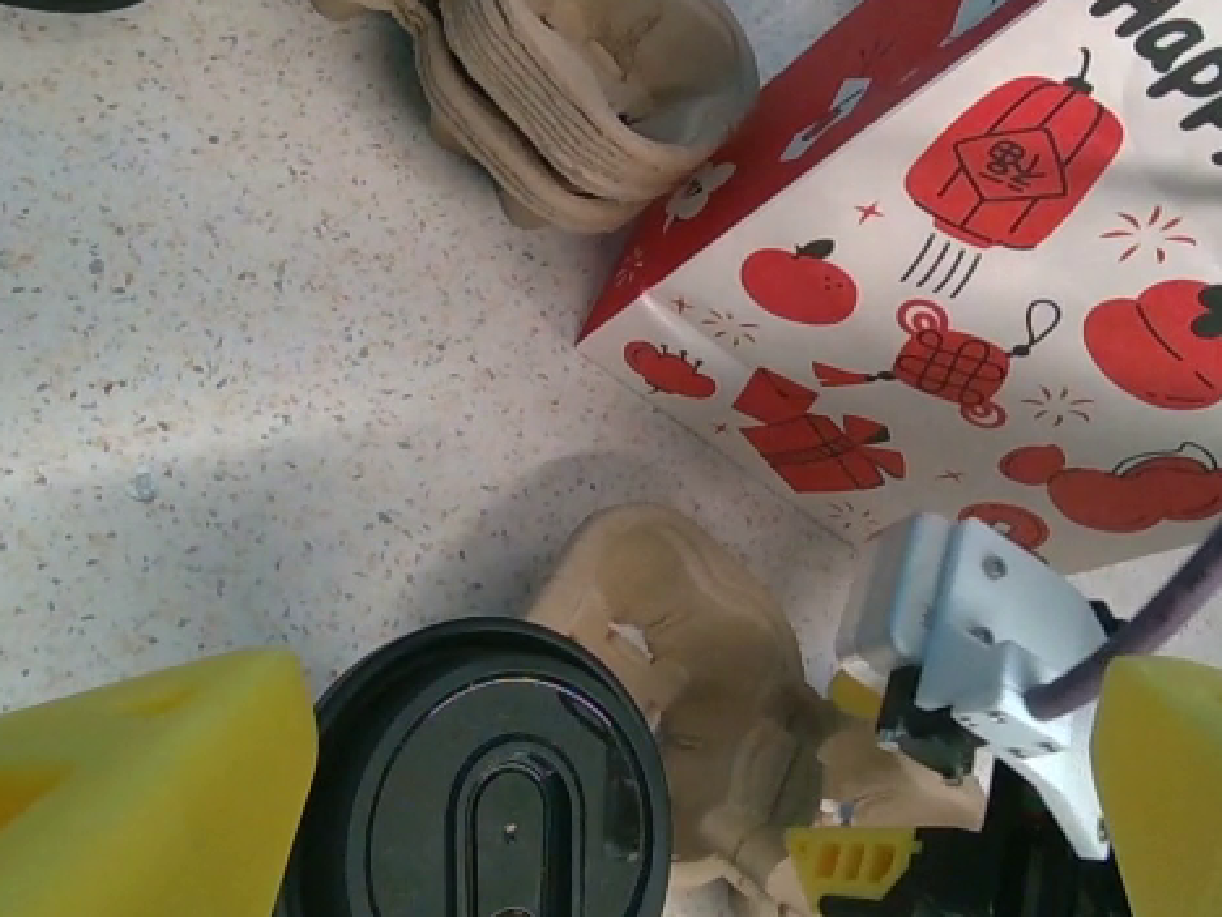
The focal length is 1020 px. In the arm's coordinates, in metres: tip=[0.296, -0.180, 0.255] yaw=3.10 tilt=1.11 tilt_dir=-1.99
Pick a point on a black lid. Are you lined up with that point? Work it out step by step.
Black lid: pixel (486, 795)
Going straight down, the gripper lands at: (160, 823)
Gap right in the picture ~ 0.038 m
Gap up in the picture ~ 0.003 m
Picture right, in the arm's axes = (cos(yaw), sin(yaw)) = (cos(3.10), sin(3.10)) = (-0.999, 0.042)
Picture up, in the arm's axes = (-sin(yaw), cos(yaw)) = (-0.042, -0.999)
Move = gap right * picture right + gap up * picture up = 0.038 * (-0.999, 0.042) + 0.003 * (-0.042, -0.999) = (-0.038, -0.001) m
New position = tip + move = (0.296, -0.180) + (-0.038, -0.001) = (0.258, -0.181) m
Length of the move = sqrt((-0.038)**2 + (-0.001)**2) = 0.038 m
Lined up (within 0.02 m)? 0.038 >= 0.02, so no
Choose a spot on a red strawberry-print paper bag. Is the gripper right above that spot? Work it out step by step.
Red strawberry-print paper bag: pixel (1071, 220)
Going straight down, the gripper lands at: (160, 823)
Gap right in the picture ~ 0.162 m
Gap up in the picture ~ 0.150 m
Picture right, in the arm's axes = (cos(yaw), sin(yaw)) = (cos(3.10), sin(3.10)) = (-0.999, 0.042)
Picture up, in the arm's axes = (-sin(yaw), cos(yaw)) = (-0.042, -0.999)
Move = gap right * picture right + gap up * picture up = 0.162 * (-0.999, 0.042) + 0.150 * (-0.042, -0.999) = (-0.168, -0.143) m
New position = tip + move = (0.296, -0.180) + (-0.168, -0.143) = (0.128, -0.323) m
Length of the move = sqrt((-0.168)**2 + (-0.143)**2) = 0.221 m
Lined up (within 0.02 m)? 0.221 >= 0.02, so no
